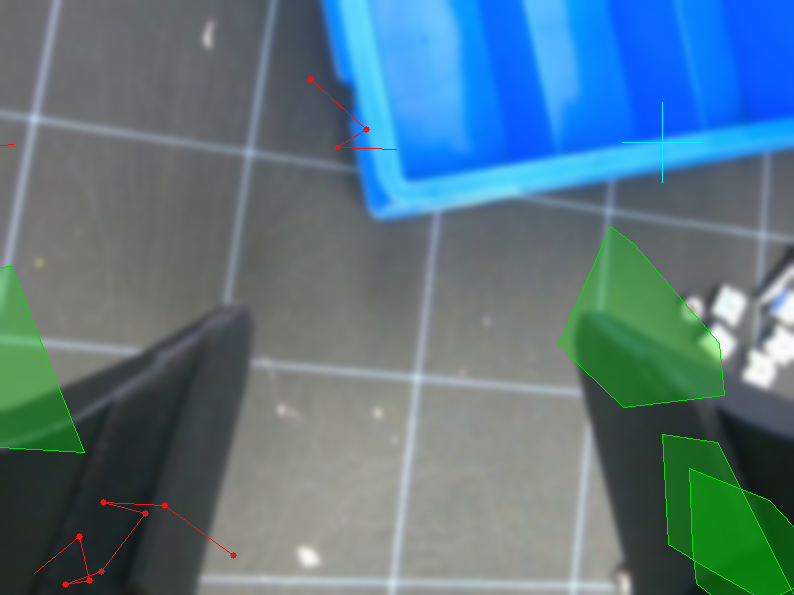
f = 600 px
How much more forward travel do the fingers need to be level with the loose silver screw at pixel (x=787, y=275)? Roughly 14.6cm
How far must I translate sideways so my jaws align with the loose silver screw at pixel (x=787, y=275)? Right by 23.2cm
